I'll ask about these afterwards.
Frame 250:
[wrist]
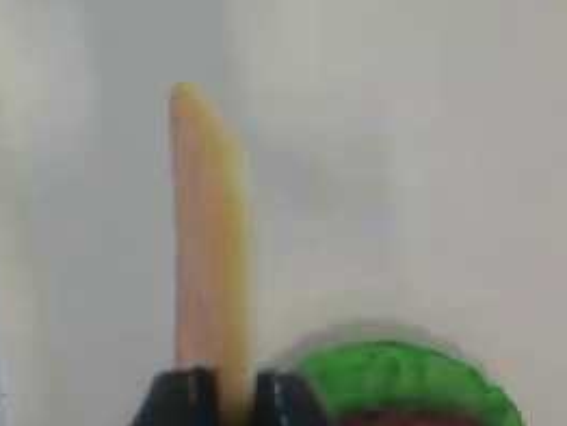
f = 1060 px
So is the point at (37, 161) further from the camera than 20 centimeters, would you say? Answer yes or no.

Yes

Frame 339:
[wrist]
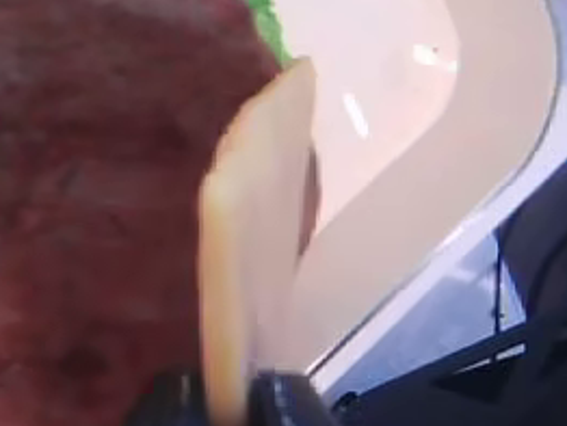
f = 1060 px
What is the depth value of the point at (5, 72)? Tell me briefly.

It's about 15.4 centimeters away.

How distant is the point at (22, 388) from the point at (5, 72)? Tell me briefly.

Around 5.4 centimeters.

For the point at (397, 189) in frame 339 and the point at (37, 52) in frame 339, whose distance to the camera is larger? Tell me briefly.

the point at (397, 189) in frame 339

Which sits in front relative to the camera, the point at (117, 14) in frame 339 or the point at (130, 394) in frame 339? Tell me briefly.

Should be the point at (117, 14) in frame 339.

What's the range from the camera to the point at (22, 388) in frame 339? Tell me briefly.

17.5 centimeters, roughly.

